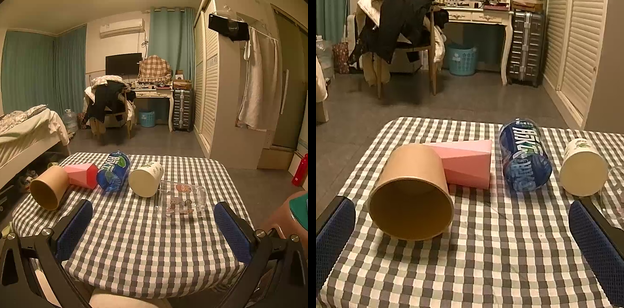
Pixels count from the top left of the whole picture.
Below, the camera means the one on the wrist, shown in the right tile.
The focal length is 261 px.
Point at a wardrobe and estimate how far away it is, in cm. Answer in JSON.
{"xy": [589, 13], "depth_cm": 140.1}
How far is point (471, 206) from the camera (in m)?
0.317
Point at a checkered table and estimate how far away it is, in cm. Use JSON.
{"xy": [492, 263], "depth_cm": 23.6}
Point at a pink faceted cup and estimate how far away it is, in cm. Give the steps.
Position in the image: (469, 163)
Endpoints: (458, 141), (460, 185)
Span in pixels = √((460 - 458)² + (185 - 141)²) = 44 px
Real span ≈ 5.9 cm
Distance = focal length × real span / span in pixels = 261 × 5.9 / 44 = 35.0 cm
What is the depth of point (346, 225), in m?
0.095
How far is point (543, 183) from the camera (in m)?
0.333
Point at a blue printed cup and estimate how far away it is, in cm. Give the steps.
Position in the image: (524, 159)
Endpoints: (501, 163), (543, 148)
Span in pixels = √((543 - 501)² + (163 - 148)²) = 45 px
Real span ≈ 5.8 cm
Distance = focal length × real span / span in pixels = 261 × 5.8 / 45 = 33.6 cm
